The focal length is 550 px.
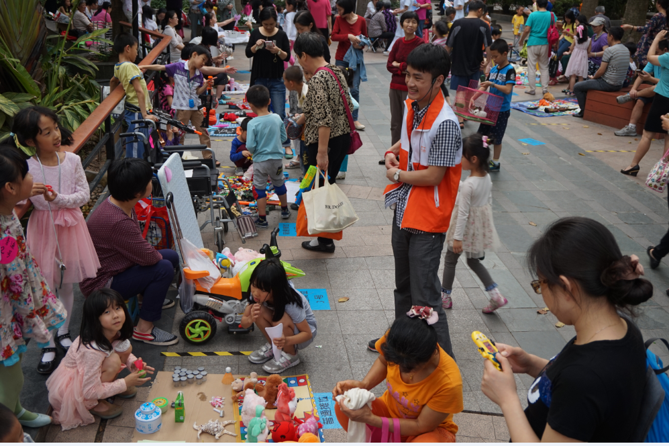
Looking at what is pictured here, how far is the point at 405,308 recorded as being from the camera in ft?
13.3

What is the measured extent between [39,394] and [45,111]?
6.06 ft

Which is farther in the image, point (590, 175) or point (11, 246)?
point (590, 175)

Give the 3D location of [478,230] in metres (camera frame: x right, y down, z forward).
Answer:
(1.18, 0.06, 4.46)

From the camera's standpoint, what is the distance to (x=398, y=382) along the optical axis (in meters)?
2.90

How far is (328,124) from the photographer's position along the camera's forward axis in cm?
516

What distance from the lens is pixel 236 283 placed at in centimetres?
439

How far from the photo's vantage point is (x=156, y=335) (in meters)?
4.20

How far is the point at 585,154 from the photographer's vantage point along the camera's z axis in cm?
916

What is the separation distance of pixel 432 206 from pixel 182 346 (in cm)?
221

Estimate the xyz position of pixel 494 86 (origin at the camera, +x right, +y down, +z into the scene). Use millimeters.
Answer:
(2245, -1911, 7629)

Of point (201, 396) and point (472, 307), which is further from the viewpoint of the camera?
point (472, 307)

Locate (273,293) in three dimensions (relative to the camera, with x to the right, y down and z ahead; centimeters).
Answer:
(-43, 49, 381)

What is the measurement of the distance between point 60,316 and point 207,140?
5213 millimetres

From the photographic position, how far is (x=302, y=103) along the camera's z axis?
6.75m

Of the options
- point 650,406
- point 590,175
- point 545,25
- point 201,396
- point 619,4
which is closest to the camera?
point 650,406

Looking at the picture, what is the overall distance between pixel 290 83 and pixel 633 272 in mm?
5161

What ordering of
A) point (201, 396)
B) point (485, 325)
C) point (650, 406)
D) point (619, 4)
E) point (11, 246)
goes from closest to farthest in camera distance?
point (650, 406) → point (11, 246) → point (201, 396) → point (485, 325) → point (619, 4)

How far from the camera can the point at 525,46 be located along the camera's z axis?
15711mm

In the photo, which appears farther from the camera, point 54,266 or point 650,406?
point 54,266

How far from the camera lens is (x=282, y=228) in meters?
6.26

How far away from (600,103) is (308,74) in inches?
298

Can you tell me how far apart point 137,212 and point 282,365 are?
180cm
